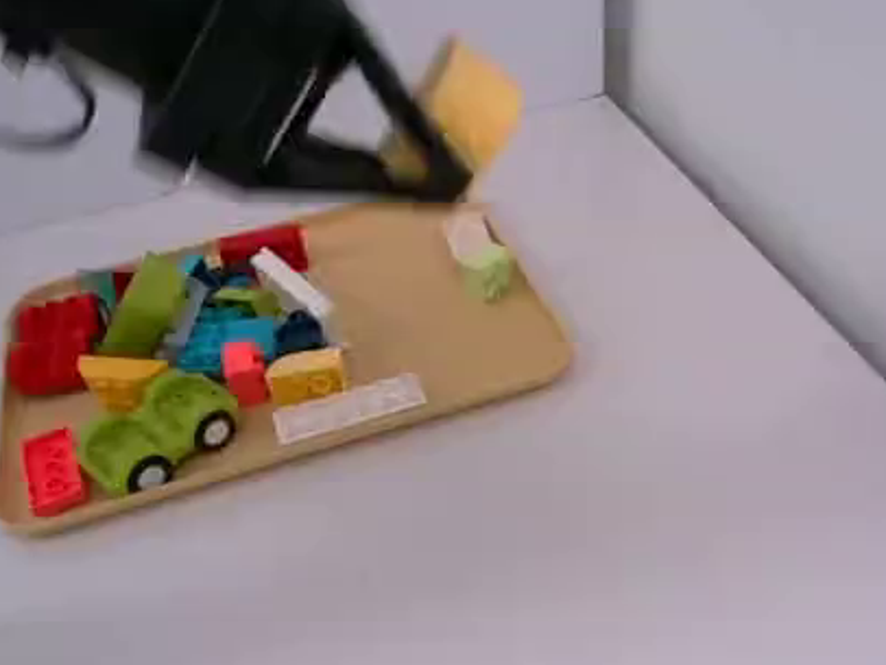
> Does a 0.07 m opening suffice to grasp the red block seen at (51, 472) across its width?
yep
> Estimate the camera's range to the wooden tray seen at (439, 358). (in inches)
roughly 23.2 in
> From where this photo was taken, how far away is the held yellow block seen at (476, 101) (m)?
roughly 0.293 m
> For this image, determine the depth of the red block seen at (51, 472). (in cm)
roughly 52.7 cm
